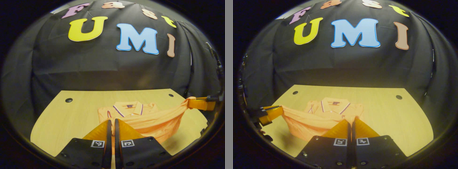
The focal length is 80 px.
What's the camera depth reading for the spot at (407, 81)? In mm, please. A rough figure will do. 514 mm
What's the camera depth reading for the spot at (372, 55)? In mm, please. A rough figure will do. 466 mm
What's the camera depth reading for the collar at (334, 104)? In mm, please. A rough figure will do. 402 mm
What's the camera depth reading for the spot at (294, 72)? In mm, please. A rough figure will do. 598 mm
What's the camera depth reading for the spot at (393, 122)? In mm, please. A rough figure will do. 260 mm
